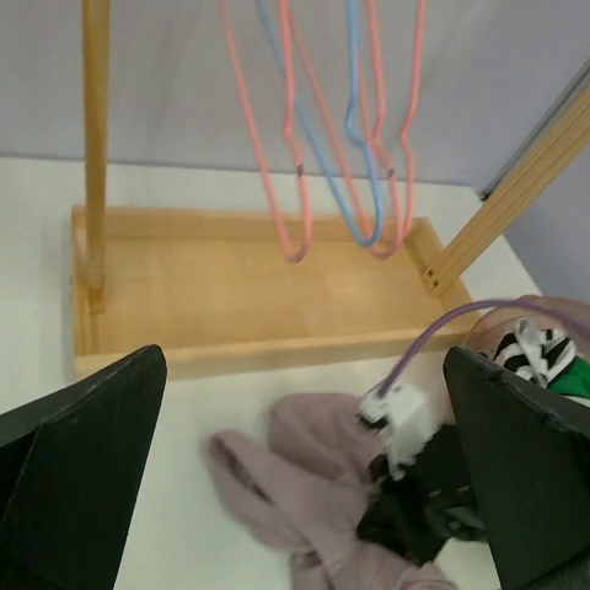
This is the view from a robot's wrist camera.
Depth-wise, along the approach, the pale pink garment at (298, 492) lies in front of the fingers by 9 centimeters.
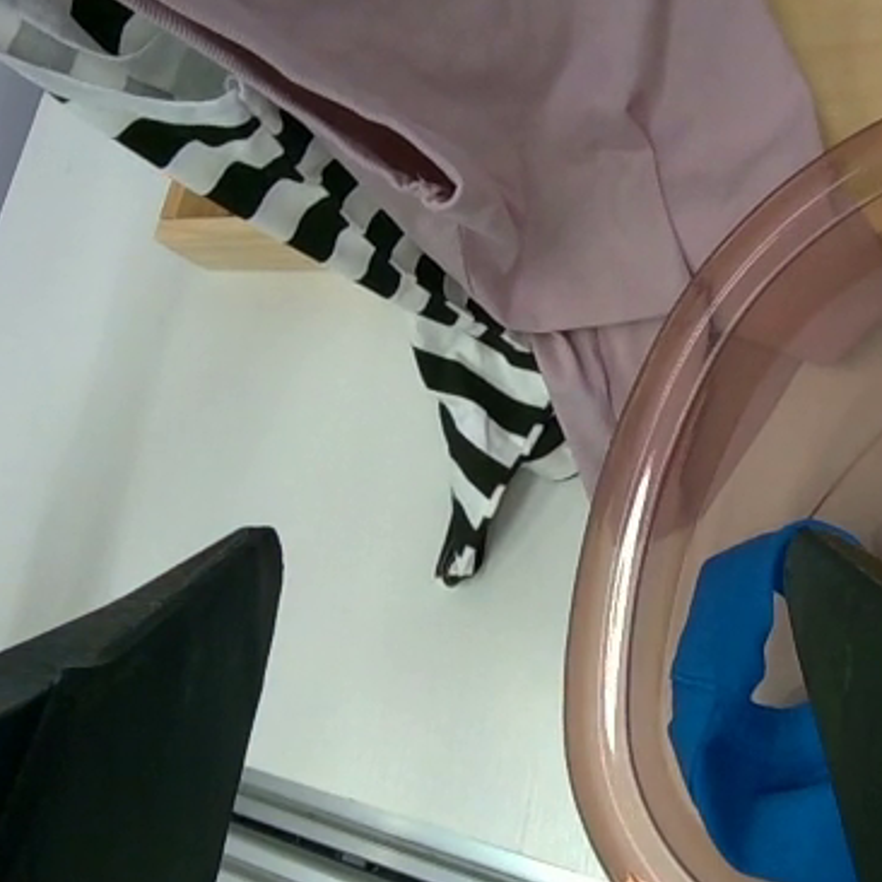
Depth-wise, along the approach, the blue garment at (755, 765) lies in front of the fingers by 5 centimeters.
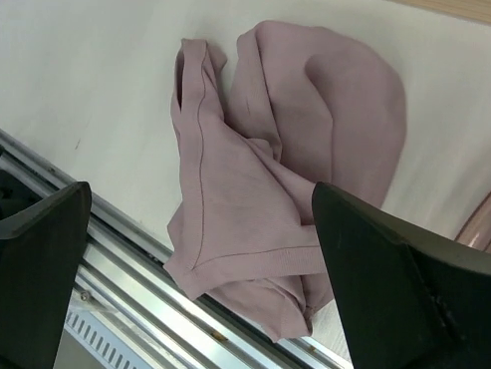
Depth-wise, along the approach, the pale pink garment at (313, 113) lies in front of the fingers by 17 centimeters.
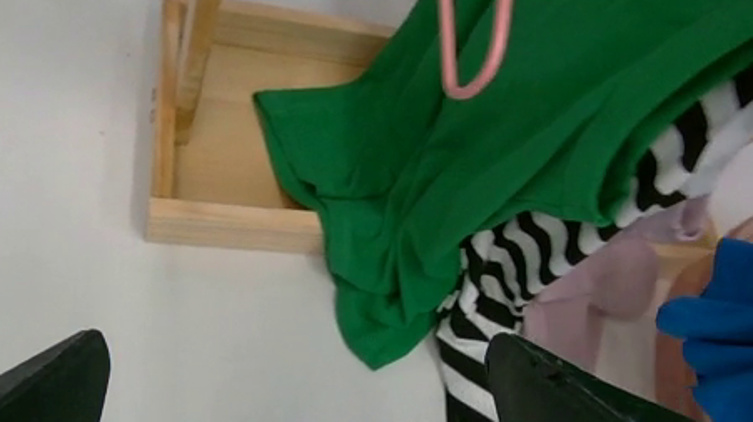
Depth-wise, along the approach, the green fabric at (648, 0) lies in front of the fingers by 24 centimeters.
